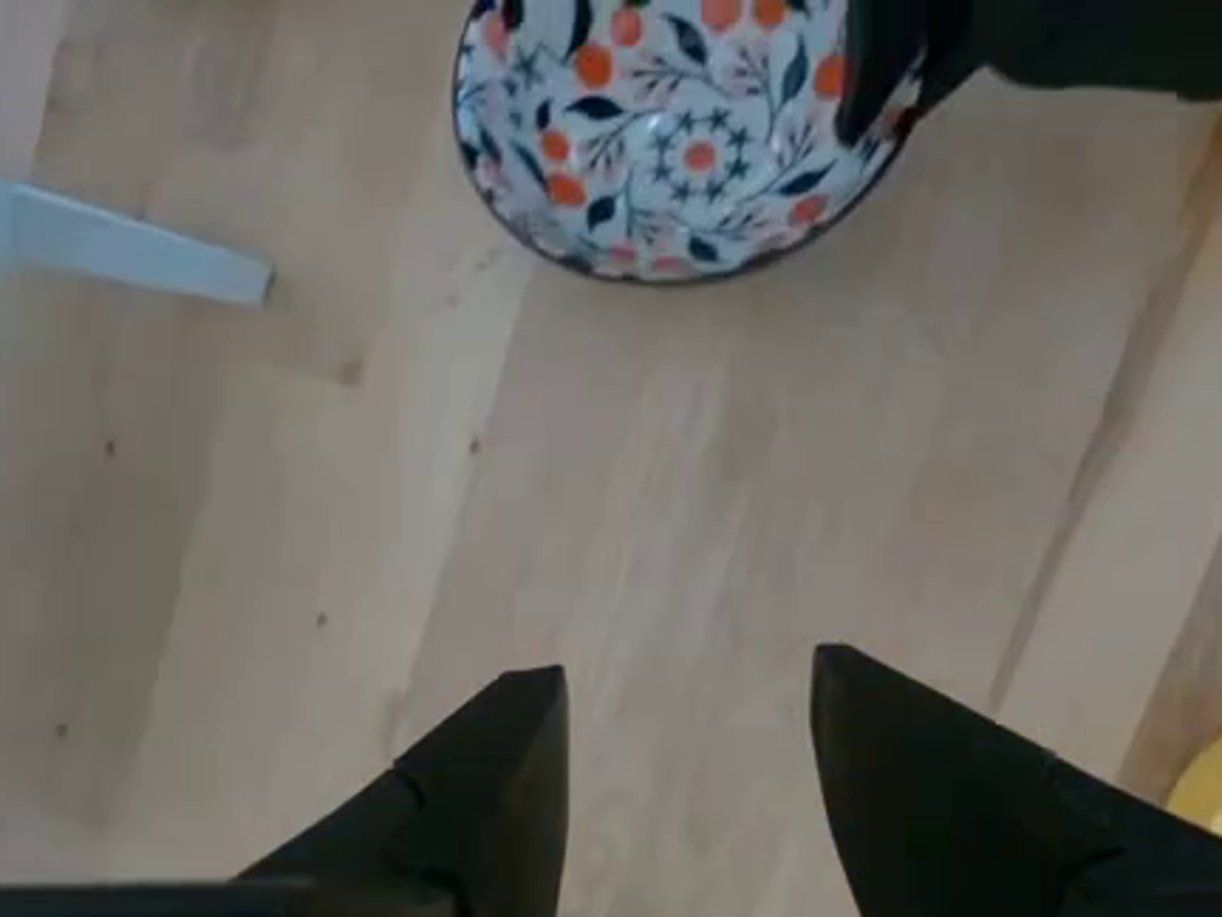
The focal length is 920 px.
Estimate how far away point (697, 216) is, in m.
0.264
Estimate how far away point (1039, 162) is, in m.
0.278
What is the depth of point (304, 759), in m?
0.336
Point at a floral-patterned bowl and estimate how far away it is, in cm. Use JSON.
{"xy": [660, 165], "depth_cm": 27.0}
